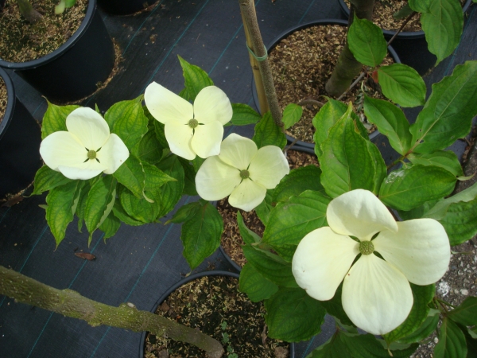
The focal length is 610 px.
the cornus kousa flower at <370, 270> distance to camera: 0.469m.
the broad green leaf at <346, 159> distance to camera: 0.488m.
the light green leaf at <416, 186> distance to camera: 0.486m.
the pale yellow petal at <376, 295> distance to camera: 0.458m.
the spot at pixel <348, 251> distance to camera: 0.473m.
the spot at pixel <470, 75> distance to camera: 0.540m.
